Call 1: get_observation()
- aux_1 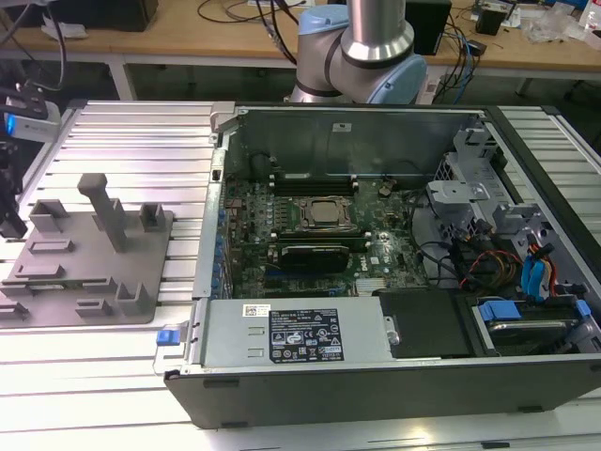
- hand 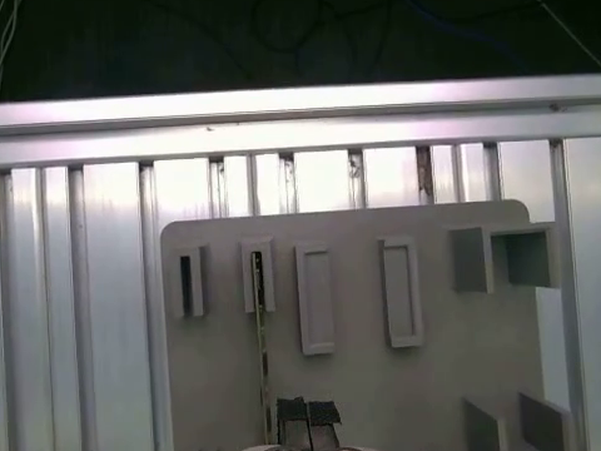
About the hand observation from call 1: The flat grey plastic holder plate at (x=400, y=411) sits 275 mm from the camera.
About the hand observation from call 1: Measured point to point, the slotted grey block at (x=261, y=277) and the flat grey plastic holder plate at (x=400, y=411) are 109 mm apart.
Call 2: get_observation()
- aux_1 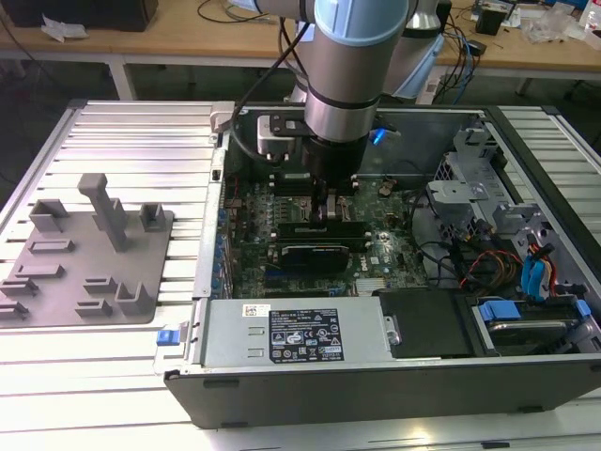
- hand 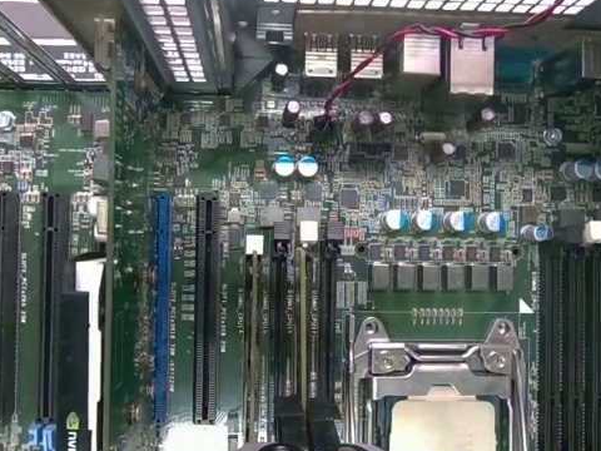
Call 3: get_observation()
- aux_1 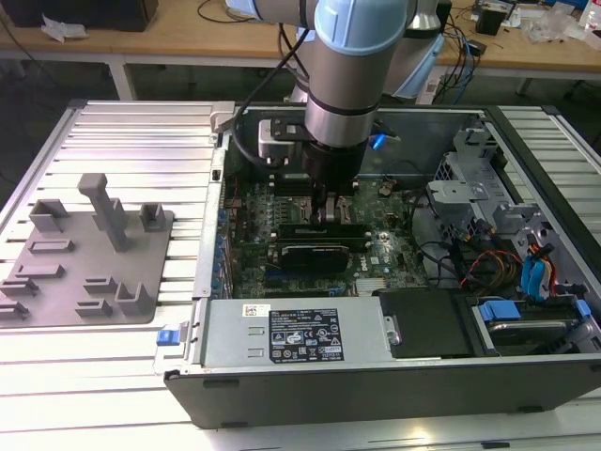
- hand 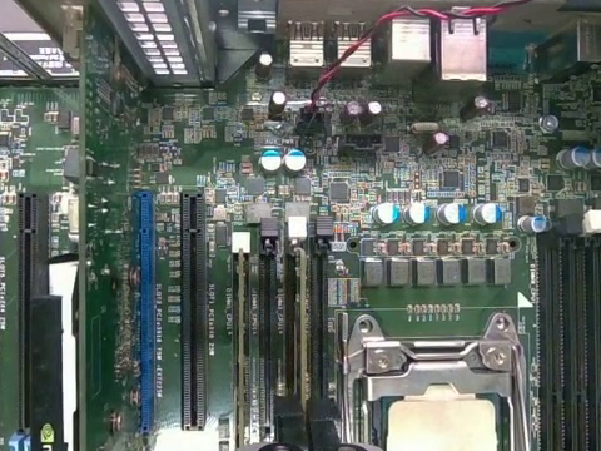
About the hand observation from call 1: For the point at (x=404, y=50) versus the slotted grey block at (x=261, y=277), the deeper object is the point at (x=404, y=50).
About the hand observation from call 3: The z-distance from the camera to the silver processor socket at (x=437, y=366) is 197 mm.
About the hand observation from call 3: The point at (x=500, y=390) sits 197 mm from the camera.
